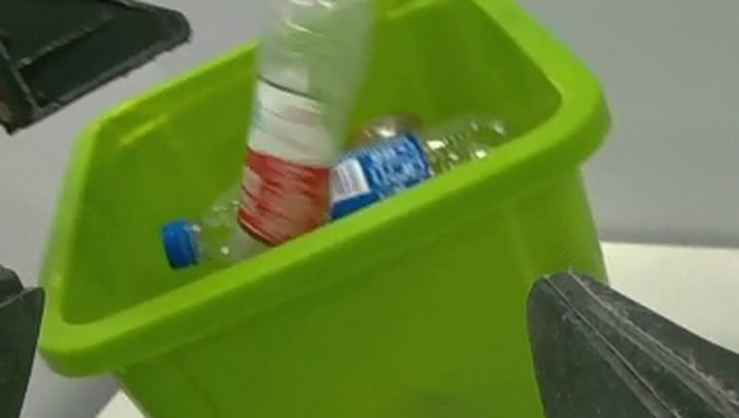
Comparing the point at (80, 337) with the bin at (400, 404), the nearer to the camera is the point at (80, 337).
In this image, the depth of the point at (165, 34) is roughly 39.5 centimeters.
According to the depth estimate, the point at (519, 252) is 43.5 centimeters from the camera.
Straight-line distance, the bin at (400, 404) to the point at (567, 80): 18.2 centimeters.
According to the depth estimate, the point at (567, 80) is 43.2 centimeters from the camera.
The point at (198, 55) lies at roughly 106.0 centimeters from the camera.
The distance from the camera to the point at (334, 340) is 43.6 centimeters.
